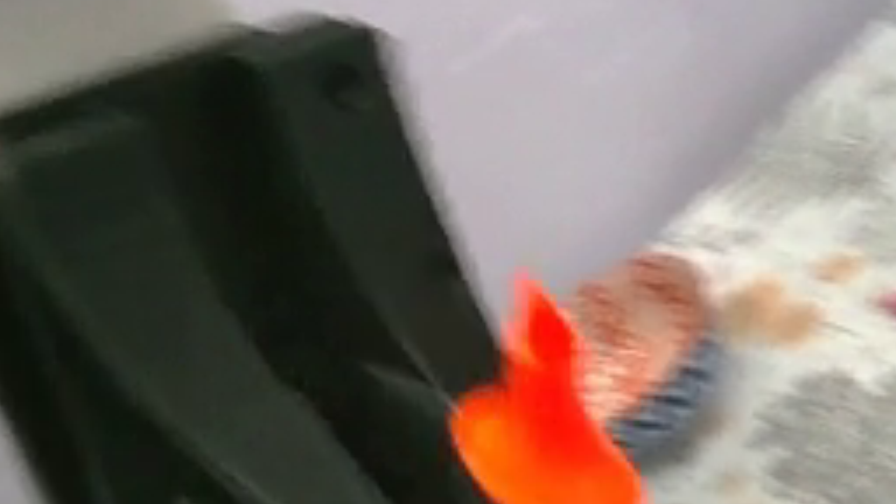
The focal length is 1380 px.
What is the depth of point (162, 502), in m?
0.206
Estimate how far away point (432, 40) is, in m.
0.762
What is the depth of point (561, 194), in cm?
82.9
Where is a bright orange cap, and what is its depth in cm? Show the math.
Location: (537, 453)
Edges: (462, 462), (584, 409)
Apparent size = sqrt((584 - 462)**2 + (462 - 409)**2) = 133 px
Real size ~ 1.6 cm
Distance = focal length * real size / apparent size = 1380 * 1.6 / 133 = 16.6 cm
